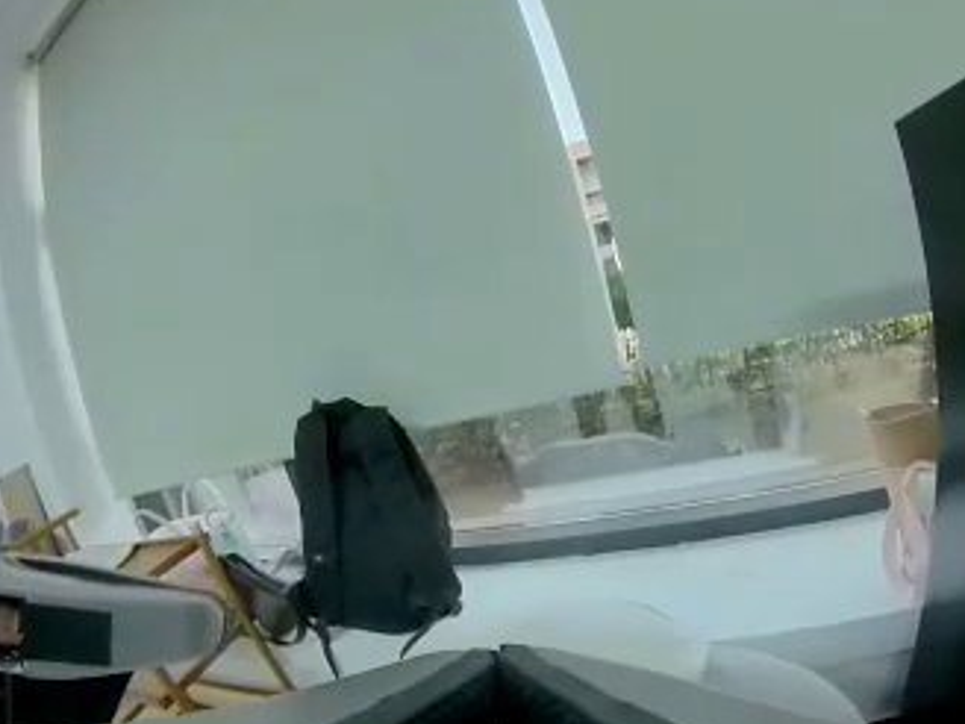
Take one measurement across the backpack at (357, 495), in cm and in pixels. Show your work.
Real span ≈ 48.5 cm
Opposite edges: (340, 400), (382, 631)
Span in the image = √((382 - 340)² + (631 - 400)²) = 235 px
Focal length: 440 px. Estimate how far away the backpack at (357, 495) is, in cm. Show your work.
Depth = focal length · real span / span in the image = 440 · 48.5 / 235 = 90.8 cm
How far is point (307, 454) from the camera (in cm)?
89.7
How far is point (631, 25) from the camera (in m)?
0.577
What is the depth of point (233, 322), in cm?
96.0
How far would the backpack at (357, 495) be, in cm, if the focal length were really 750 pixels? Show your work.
Depth = focal length · real span / span in the image = 750 · 48.5 / 235 = 154.8 cm
